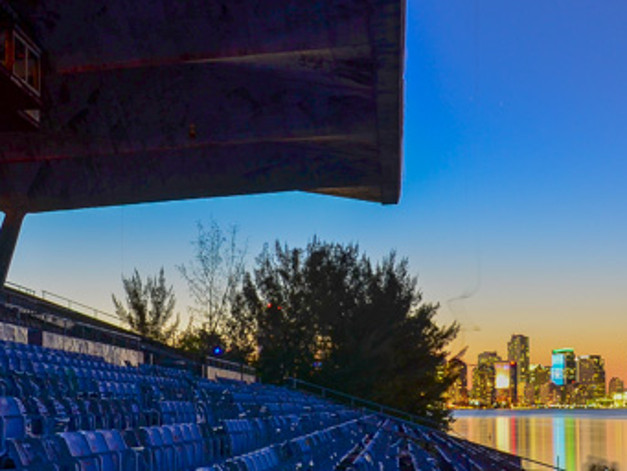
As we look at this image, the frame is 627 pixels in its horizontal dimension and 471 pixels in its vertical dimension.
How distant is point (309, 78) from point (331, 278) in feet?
53.6

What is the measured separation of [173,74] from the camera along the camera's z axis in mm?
24006

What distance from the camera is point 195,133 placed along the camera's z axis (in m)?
25.4

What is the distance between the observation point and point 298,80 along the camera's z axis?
77.9 feet

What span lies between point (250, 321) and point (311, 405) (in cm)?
1578

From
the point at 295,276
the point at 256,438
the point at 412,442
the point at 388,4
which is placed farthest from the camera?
the point at 295,276

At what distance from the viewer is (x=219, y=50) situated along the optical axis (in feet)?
64.3

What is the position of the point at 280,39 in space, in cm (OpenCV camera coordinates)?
(-63, -351, 1933)

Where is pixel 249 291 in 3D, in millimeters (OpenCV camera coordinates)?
(-2493, 2171, 39654)

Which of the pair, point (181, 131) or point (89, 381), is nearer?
point (89, 381)

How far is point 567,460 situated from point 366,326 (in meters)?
15.4

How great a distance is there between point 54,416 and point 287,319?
31351mm

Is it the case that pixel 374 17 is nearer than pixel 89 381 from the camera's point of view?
No

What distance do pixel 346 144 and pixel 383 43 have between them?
24.2 feet

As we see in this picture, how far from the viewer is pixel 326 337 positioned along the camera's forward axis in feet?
121

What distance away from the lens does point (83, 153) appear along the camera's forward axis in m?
25.9

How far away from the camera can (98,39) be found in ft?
65.2

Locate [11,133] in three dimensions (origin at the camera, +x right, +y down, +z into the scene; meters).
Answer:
(-7.32, -2.46, 25.06)

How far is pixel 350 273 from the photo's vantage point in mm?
39833

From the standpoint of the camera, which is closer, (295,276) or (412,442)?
(412,442)

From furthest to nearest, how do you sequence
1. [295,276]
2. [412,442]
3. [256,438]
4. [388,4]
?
[295,276], [412,442], [388,4], [256,438]

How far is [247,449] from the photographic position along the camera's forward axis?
373 inches

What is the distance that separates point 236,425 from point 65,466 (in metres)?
4.80
